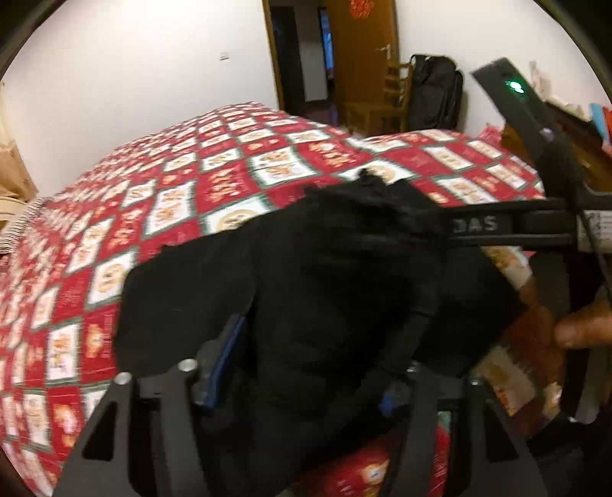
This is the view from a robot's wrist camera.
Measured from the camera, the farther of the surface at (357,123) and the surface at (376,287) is the surface at (357,123).
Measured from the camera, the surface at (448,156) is 343 millimeters away.
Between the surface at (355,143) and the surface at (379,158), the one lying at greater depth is the surface at (355,143).
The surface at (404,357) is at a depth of 78 millimeters.
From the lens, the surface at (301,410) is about 87 millimeters away.
